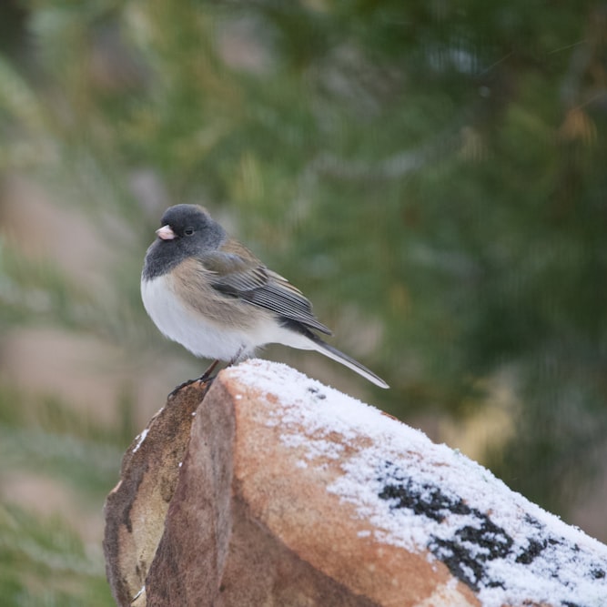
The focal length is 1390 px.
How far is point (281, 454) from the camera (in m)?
0.484
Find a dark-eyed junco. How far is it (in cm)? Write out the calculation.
Position in the image: (225, 296)
Edge pixels: (148, 248), (387, 387)
Span in pixels = √((387 − 148)² + (387 − 248)²) = 276 px
Actual span ≈ 13.2 cm
Distance from the camera = focal length × actual span ÷ span in pixels = 1390 × 13.2 ÷ 276 = 66.5 cm
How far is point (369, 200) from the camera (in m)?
0.671
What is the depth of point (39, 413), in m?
0.763
